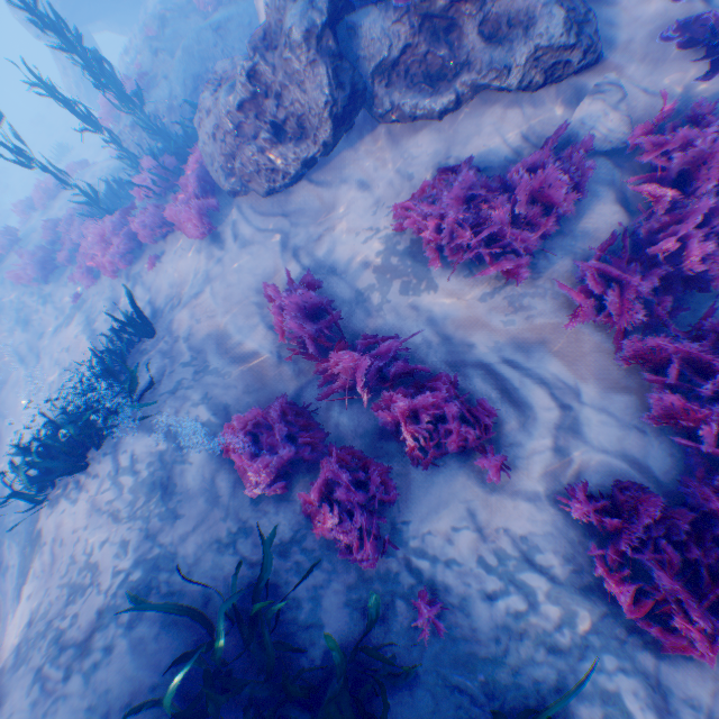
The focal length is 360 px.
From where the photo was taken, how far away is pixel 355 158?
679 centimetres

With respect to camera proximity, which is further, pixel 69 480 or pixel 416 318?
pixel 69 480

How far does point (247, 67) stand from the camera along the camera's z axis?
19.5 feet

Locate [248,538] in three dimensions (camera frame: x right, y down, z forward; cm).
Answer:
(-134, 218, 437)

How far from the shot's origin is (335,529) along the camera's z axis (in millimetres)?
3939

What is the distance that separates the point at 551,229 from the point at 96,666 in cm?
712

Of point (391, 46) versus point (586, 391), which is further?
point (391, 46)

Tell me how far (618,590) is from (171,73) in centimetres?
1719

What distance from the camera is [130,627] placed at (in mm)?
3943

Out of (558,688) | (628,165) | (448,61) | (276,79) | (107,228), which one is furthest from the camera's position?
(107,228)

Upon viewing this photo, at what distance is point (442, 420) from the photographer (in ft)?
14.9

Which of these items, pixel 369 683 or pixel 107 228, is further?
pixel 107 228

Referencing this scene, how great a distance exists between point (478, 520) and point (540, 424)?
1.30 m

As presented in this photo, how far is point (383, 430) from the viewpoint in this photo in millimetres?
4805

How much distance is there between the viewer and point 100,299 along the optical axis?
32.2 ft

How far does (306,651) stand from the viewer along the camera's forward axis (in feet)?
11.3

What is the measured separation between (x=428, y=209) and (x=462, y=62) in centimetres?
244

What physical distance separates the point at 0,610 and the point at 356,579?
8600mm

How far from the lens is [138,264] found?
9.38m

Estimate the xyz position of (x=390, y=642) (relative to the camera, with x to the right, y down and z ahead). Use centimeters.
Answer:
(30, 278, 354)

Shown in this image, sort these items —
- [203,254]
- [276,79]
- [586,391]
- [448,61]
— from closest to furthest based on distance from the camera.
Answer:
1. [586,391]
2. [448,61]
3. [276,79]
4. [203,254]

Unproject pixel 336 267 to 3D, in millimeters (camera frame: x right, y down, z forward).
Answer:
(-389, -1548, 6078)

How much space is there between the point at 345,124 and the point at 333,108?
0.37m
